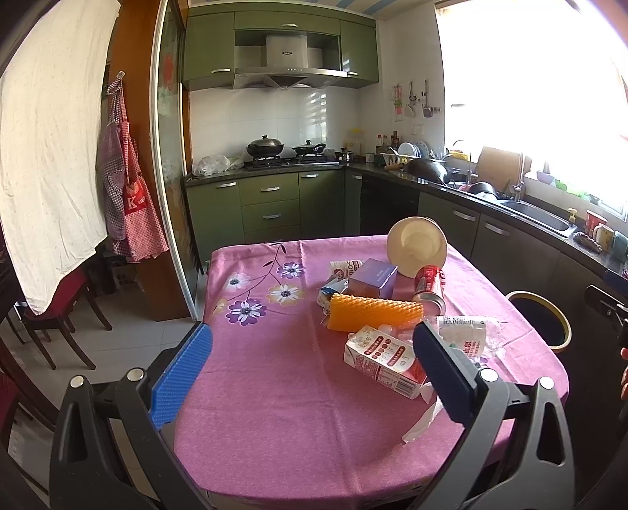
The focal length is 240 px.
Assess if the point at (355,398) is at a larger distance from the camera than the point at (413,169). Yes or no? no
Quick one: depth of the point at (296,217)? about 6.4 ft
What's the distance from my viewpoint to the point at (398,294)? about 1.4 ft
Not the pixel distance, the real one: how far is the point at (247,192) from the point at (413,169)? about 3.9 ft
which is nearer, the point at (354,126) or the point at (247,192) the point at (247,192)
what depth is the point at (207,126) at about 6.0 ft
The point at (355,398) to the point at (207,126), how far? about 7.6 ft
